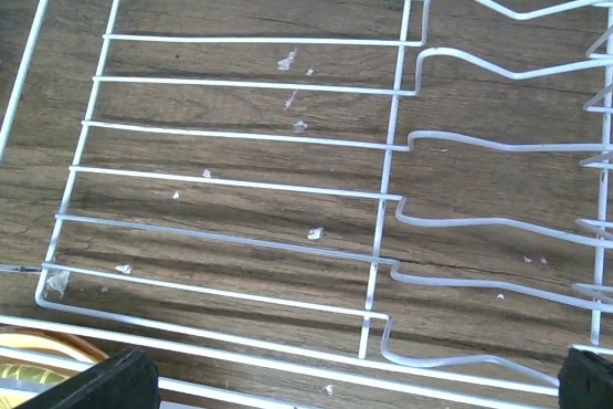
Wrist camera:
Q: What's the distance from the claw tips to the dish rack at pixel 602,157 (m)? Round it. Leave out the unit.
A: 0.21
